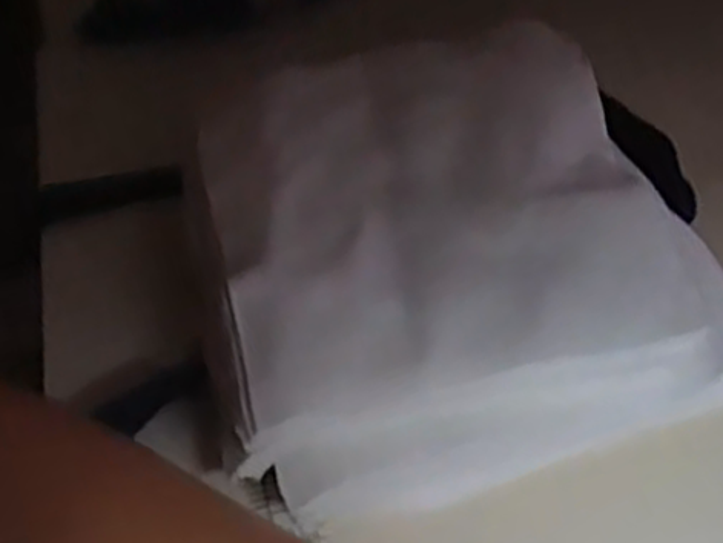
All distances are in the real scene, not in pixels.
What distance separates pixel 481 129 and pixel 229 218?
0.10 metres

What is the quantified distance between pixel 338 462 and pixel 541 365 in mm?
68

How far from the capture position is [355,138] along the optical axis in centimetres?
41.8

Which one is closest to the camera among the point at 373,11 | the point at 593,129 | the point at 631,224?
the point at 631,224

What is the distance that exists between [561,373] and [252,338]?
3.69 inches

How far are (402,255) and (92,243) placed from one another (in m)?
0.16

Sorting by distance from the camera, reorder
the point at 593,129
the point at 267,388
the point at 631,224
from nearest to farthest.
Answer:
the point at 267,388 < the point at 631,224 < the point at 593,129

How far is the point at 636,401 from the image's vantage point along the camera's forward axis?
34.5 centimetres

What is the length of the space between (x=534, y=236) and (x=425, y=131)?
7.0cm

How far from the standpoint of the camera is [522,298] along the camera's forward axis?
0.35 metres

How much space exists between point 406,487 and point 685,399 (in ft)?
0.30

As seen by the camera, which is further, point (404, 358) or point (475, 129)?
point (475, 129)

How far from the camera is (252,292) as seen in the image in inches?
13.86

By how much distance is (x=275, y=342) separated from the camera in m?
0.34

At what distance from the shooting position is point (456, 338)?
1.110 ft

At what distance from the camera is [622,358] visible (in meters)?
0.34

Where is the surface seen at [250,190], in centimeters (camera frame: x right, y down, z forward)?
(-3.8, -2.8, 39.2)

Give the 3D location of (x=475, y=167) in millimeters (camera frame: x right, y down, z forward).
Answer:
(40, -36, 391)

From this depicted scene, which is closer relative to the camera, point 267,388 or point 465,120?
point 267,388

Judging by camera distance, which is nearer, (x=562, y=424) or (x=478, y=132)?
(x=562, y=424)

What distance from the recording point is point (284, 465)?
1.142 feet

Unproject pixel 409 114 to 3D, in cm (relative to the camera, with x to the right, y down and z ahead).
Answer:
(1.8, -5.9, 42.1)

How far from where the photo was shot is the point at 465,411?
33.7 cm
